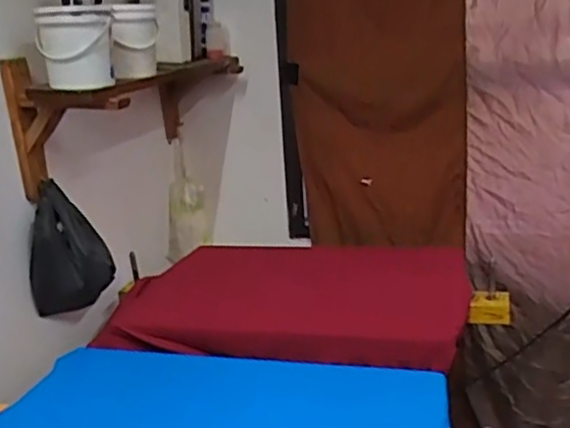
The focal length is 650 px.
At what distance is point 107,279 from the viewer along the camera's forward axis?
1232 millimetres

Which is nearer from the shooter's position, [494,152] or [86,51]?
[86,51]

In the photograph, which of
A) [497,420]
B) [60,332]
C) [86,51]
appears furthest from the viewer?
[497,420]

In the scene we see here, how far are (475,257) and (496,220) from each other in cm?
12.2

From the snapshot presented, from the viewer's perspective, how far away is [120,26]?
1.112 m

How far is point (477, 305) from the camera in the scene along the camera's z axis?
117.1 centimetres

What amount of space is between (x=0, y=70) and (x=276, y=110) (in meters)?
0.632

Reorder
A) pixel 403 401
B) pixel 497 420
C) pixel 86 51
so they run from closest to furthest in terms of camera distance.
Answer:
pixel 403 401, pixel 86 51, pixel 497 420

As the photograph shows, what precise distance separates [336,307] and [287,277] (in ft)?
0.464

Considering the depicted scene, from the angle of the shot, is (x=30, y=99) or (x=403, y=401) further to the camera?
(x=30, y=99)

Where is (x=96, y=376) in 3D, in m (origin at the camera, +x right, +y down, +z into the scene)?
(-0.290, 0.251, 1.016)

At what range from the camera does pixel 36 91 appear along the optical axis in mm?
1101

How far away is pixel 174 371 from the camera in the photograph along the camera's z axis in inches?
39.64

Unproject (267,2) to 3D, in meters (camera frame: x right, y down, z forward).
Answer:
(-0.039, -0.474, 1.460)

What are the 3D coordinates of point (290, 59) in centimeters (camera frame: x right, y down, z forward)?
(1.4, -36.9, 155.6)

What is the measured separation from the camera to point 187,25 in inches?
57.13

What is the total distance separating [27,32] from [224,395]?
0.693m

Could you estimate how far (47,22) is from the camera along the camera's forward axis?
1.033 m

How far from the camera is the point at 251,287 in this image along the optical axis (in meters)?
1.461

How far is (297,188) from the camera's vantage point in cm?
164.6

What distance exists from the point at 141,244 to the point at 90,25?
73.8 centimetres

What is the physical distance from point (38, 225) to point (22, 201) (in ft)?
0.166

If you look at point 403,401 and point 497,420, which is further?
point 497,420
